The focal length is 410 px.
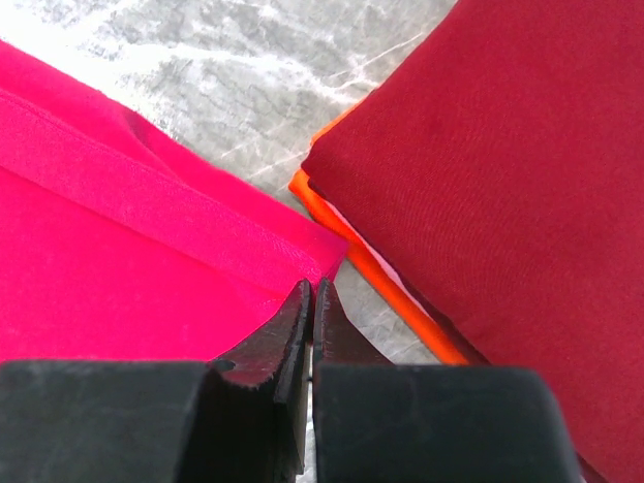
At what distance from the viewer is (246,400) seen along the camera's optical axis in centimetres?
4.5

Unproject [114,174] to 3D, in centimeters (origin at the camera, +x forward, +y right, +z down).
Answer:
(17.8, -9.0, -2.9)

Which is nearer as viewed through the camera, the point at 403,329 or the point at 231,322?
the point at 231,322

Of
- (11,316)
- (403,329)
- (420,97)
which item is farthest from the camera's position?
(403,329)

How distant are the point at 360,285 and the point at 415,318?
36mm

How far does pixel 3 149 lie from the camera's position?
0.177 meters

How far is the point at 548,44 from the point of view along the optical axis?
0.537 feet

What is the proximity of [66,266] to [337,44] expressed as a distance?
0.594 ft

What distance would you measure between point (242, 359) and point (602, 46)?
7.68 inches

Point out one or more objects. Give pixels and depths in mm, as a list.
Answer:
- dark maroon shirt (508, 172): 150 mm

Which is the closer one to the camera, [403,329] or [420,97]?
[420,97]

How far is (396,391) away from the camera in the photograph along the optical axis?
0.105 feet

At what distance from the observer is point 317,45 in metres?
0.224

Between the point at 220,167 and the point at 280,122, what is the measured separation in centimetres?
4.1

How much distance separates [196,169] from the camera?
204 millimetres

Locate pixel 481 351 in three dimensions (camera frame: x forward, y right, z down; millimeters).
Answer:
(168, 67, 46)

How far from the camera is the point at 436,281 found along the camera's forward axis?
0.150 metres

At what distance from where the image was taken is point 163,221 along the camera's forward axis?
0.596 ft
